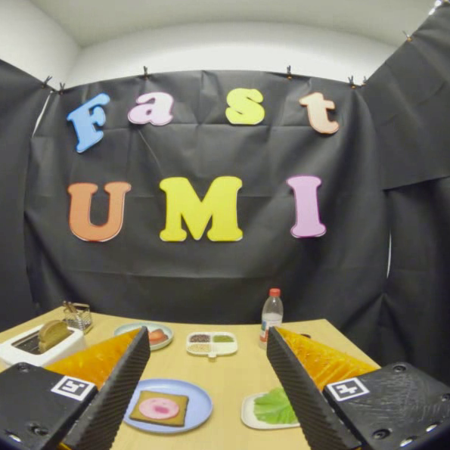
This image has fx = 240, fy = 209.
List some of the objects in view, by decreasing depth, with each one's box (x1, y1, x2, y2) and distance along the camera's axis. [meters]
- yellow letter: [225, 88, 265, 125], 1.046 m
- orange letter: [299, 92, 339, 134], 1.040 m
- blue letter: [67, 93, 110, 153], 1.036 m
- yellow letter: [159, 176, 243, 241], 1.028 m
- orange letter: [68, 182, 131, 242], 0.993 m
- metal rack: [63, 301, 93, 333], 0.668 m
- plastic bottle: [259, 288, 283, 348], 0.648 m
- white plate: [185, 331, 238, 358], 0.638 m
- bread slice: [39, 321, 71, 354], 0.344 m

